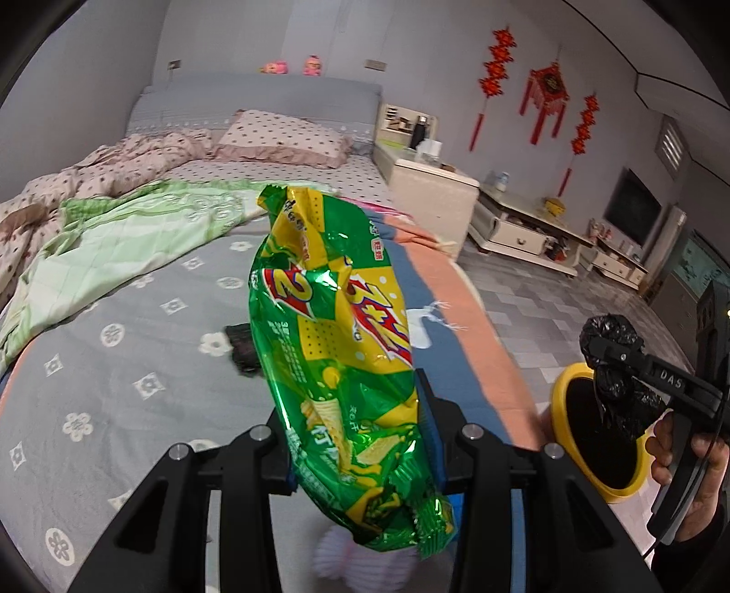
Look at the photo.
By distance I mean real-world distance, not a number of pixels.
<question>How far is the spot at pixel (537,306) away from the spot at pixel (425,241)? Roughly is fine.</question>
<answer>The distance is about 144 centimetres.</answer>
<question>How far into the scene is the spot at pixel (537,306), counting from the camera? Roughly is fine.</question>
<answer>Looks like 166 centimetres.</answer>
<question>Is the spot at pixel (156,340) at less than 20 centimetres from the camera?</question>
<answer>No.</answer>
